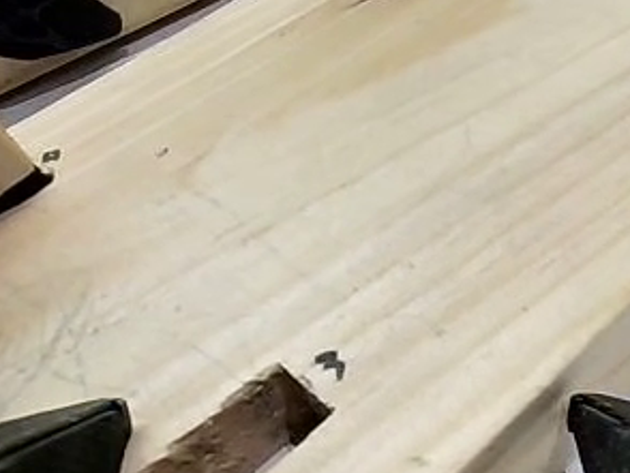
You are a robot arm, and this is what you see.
Of the point at <277, 236> and the point at <114, 189>, the one nearer the lens is the point at <277, 236>.
The depth of the point at <309, 309> is 112 mm.
The camera depth at the point at <558, 467> is 105 mm.
From the lens, the point at <24, 197> is about 163 mm away.
